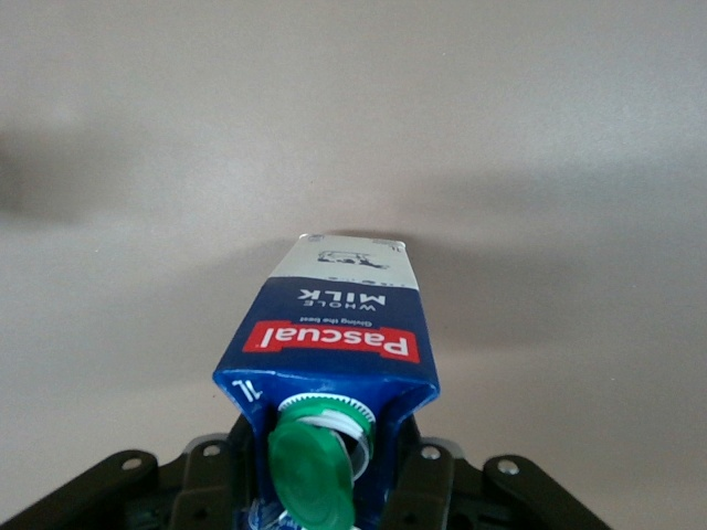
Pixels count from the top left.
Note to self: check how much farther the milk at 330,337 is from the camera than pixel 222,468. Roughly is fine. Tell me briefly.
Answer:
by 3 cm
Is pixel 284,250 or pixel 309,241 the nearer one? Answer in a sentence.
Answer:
Pixel 309,241 is closer to the camera.
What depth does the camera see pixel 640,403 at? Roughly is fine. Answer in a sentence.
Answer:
Its depth is about 37 cm.
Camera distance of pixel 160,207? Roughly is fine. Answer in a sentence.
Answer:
That's 35 cm.
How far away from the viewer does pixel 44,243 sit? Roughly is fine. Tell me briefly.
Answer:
About 36 cm.
